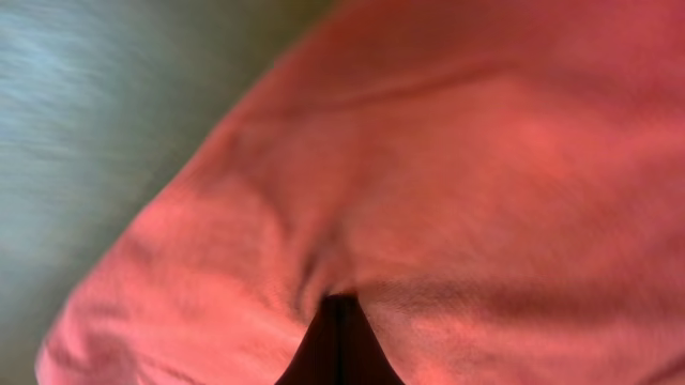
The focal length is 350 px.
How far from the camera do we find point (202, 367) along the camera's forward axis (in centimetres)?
11.1

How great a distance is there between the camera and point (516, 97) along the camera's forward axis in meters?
0.073

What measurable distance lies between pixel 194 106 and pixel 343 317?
57 mm

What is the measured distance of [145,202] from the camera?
86 mm

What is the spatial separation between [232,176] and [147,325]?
59 millimetres

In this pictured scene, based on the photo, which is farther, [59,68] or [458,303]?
[458,303]

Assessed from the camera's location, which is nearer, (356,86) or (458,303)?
(356,86)

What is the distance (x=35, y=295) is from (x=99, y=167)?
0.054 metres

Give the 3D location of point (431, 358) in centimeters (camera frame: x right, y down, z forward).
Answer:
(2.6, 4.9, 10.1)

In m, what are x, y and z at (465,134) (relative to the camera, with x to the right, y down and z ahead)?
(0.027, -0.013, 0.077)

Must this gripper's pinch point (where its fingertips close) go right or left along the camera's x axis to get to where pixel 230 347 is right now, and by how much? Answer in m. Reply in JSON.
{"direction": "left", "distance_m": 0.034}

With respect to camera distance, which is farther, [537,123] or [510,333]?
[510,333]

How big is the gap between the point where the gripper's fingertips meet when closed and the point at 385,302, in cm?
1.3

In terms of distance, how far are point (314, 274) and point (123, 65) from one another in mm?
65

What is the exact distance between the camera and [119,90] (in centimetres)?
7.4

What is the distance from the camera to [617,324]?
0.091m

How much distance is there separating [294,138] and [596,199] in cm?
7.2

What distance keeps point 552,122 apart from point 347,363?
65mm

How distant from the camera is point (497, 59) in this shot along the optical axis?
0.230 feet

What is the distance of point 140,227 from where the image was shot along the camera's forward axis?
9.0 centimetres

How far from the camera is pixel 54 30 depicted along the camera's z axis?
0.227 feet

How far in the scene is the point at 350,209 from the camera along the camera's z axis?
3.37 inches

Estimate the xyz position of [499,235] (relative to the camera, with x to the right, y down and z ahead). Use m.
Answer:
(0.039, 0.011, 0.086)

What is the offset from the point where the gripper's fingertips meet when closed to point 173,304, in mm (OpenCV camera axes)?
(-49, -1, 6)
